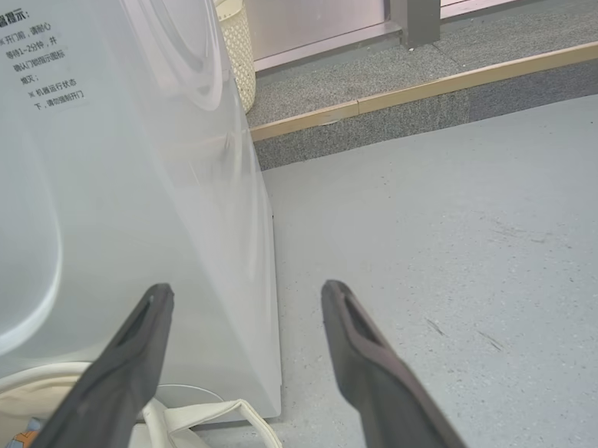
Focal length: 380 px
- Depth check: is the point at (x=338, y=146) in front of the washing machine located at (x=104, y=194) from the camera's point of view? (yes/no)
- No
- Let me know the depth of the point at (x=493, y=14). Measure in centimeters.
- The z-distance from the camera to the point at (x=493, y=14) is 111.2 centimeters.
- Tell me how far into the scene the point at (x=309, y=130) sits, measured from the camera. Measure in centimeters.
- Looking through the camera, the point at (x=309, y=130) is about 93.1 centimeters away.
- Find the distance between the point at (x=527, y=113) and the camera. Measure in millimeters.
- From the lens, the point at (x=527, y=113) is about 935 millimeters away.
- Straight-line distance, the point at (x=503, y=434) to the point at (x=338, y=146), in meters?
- Taking depth into account, the point at (x=503, y=434) and the point at (x=338, y=146) are 0.688 meters apart.
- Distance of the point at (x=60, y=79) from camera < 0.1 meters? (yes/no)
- No
